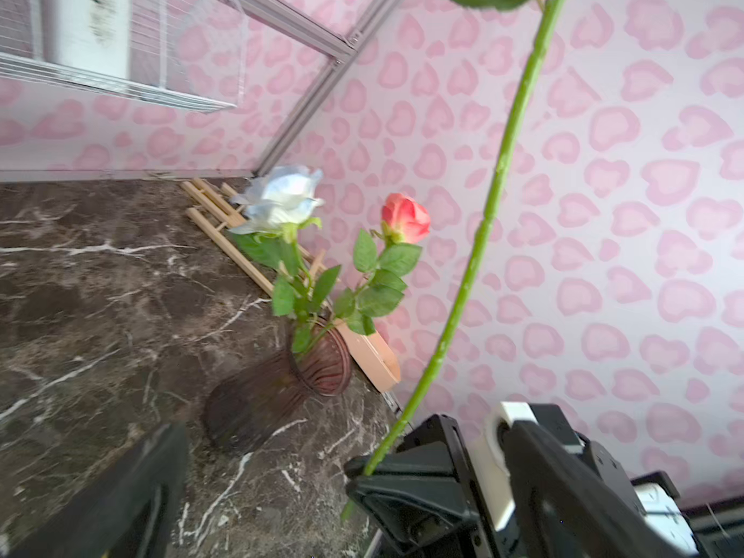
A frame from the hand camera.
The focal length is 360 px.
From the tips of the fingers, how far forward along the approach axis is the wider vase at (251, 403)?
The wider vase at (251, 403): 26.0 centimeters.
In order to align with the wider vase at (251, 403), should the arm translate left or right?
Left!
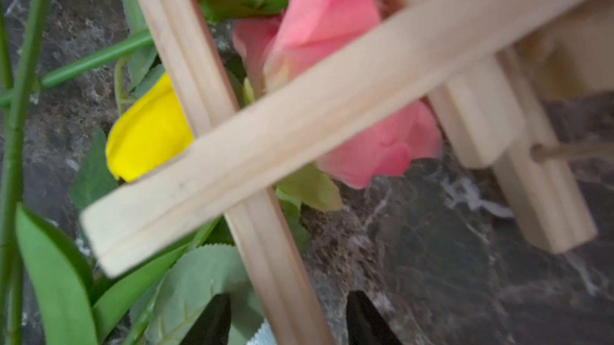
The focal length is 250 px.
From the tips of the fingers, how far forward along the approach axis is the yellow tulip at (150, 134)?
The yellow tulip at (150, 134): 1.8 centimeters.
In order to align with the pink tulip at (332, 10), should the arm translate left or right?
Right!
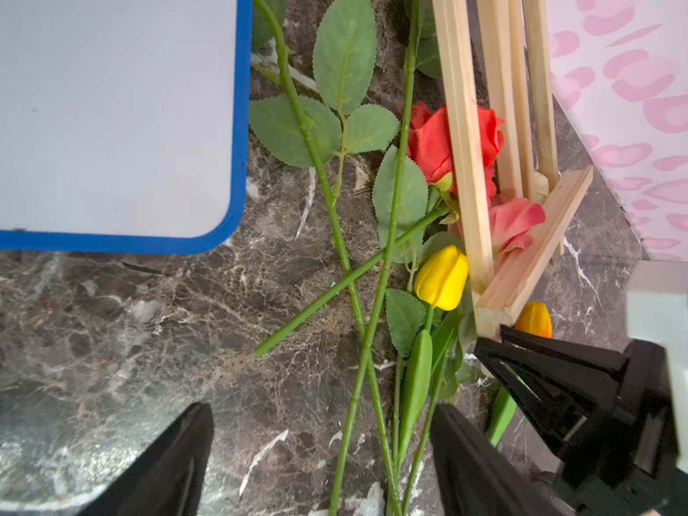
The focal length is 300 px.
From the tips of the fingers, how far forward along the approach axis is the yellow tulip at (442, 275)?
The yellow tulip at (442, 275): 12.2 centimeters.
In order to align with the blue-framed whiteboard at (80, 96), should the arm translate left or right?
Left!
